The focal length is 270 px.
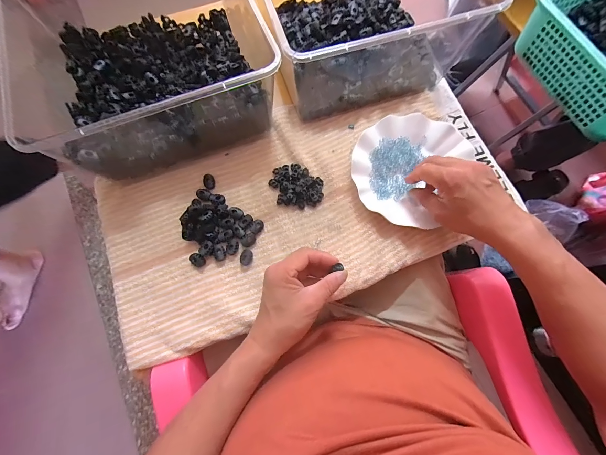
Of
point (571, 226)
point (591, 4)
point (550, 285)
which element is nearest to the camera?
point (550, 285)

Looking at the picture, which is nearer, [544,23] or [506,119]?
[544,23]

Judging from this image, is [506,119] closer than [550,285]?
No

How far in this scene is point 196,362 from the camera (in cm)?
36.8

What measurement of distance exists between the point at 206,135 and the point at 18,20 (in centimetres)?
125.2

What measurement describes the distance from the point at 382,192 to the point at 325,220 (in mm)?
94

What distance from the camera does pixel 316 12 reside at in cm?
44.0

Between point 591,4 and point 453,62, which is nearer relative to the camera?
point 591,4

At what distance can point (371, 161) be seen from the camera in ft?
1.37

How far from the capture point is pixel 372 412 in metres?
0.24

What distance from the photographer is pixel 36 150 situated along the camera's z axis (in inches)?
11.85

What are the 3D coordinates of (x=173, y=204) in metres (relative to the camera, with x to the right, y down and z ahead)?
(-0.198, -0.035, 0.414)

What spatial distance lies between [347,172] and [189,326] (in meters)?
0.32

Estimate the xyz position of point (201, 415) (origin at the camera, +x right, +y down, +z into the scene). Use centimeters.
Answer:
(-10.6, 19.5, 28.0)

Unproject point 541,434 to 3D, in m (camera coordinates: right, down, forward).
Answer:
(0.295, 0.256, 0.334)

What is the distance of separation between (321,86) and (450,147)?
0.22m

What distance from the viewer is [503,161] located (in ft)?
3.04

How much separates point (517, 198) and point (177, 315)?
0.53 meters

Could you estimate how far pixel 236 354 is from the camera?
1.012 feet

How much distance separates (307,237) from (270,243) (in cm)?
5.5

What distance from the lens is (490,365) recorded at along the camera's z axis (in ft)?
1.25

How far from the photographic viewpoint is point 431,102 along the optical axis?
0.45 m

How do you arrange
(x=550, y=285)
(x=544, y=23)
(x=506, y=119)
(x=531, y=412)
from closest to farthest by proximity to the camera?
(x=550, y=285), (x=531, y=412), (x=544, y=23), (x=506, y=119)
